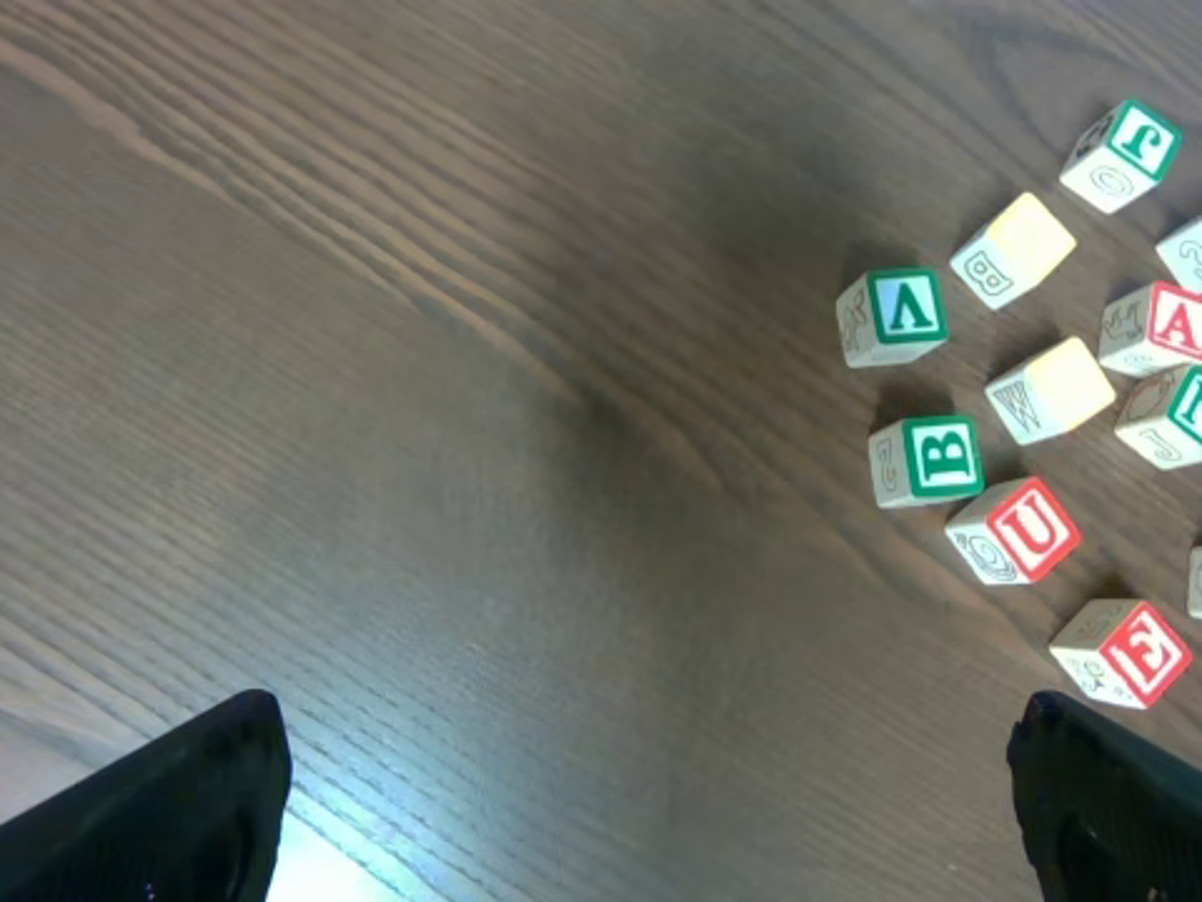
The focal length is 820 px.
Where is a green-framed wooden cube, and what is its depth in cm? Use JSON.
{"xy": [927, 447], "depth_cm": 30.5}
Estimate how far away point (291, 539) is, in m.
0.292
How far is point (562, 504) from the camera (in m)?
0.310
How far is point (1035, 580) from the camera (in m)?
0.335
